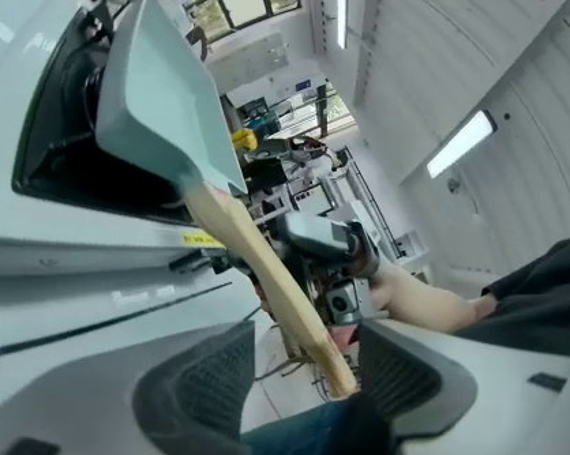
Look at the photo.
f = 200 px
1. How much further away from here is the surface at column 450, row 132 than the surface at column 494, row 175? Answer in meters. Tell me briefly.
0.30 m.
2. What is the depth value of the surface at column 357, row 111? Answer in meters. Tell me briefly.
Depth: 3.24 m.
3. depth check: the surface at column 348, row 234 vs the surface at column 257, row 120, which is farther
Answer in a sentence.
The surface at column 257, row 120 is more distant.
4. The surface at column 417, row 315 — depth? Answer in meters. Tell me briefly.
Estimated at 0.24 m.
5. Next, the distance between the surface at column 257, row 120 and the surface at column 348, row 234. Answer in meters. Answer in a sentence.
It's about 4.00 m.
